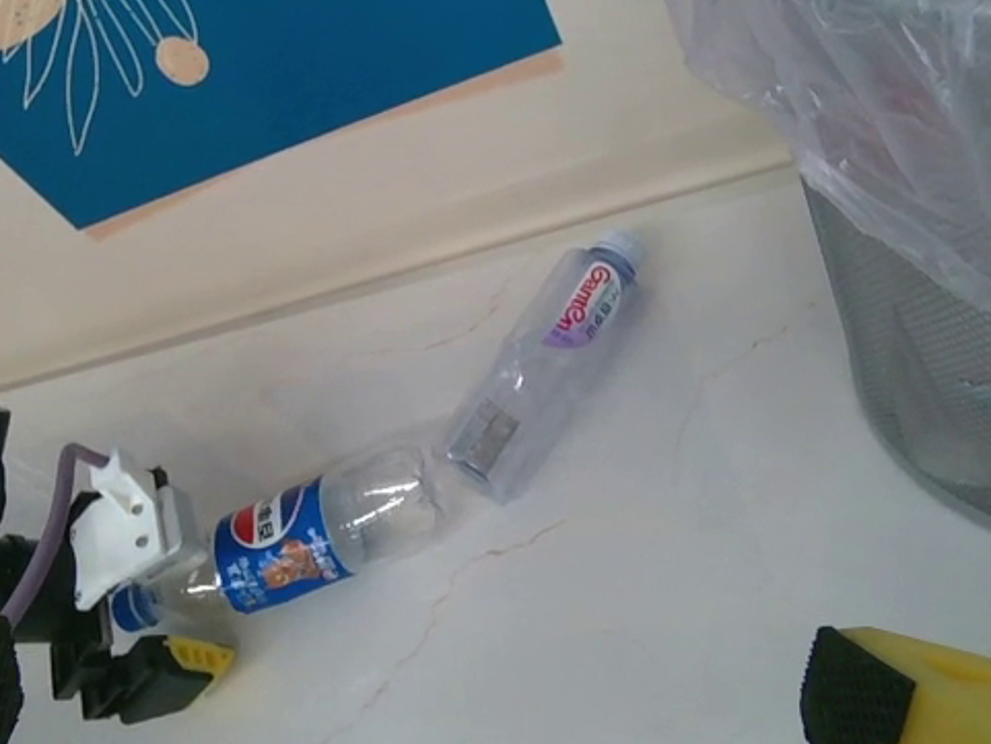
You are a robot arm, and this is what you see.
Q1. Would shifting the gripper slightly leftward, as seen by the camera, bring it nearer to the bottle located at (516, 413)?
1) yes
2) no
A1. 2) no

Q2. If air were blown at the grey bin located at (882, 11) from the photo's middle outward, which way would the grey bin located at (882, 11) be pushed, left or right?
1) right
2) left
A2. 1) right

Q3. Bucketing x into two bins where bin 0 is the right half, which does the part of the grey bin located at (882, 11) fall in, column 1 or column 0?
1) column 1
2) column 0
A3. 2) column 0

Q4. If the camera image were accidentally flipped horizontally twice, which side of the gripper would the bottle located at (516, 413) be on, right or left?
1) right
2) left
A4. 1) right

